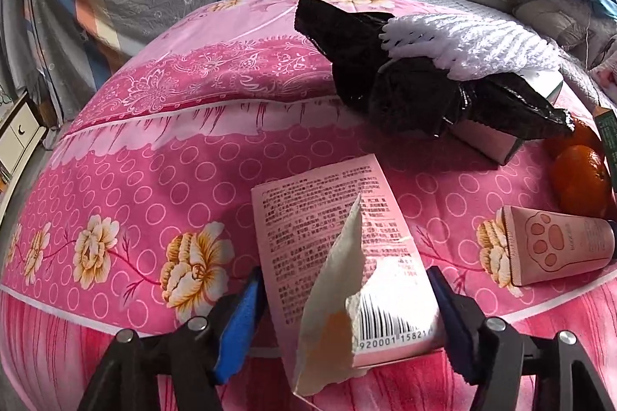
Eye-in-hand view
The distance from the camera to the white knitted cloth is 10 centimetres.
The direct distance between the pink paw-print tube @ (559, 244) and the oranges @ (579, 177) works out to 6 centimetres.
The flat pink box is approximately 6 centimetres in width.
